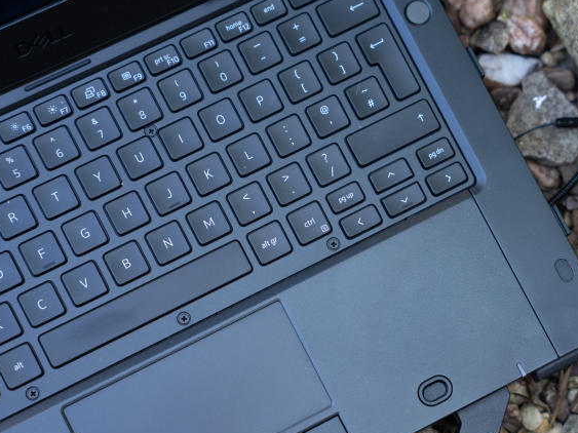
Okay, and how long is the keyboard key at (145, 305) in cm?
9.3
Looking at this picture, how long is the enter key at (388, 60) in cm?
3.4
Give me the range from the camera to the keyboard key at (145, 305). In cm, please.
54.5
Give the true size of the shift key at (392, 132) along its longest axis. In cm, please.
3.9
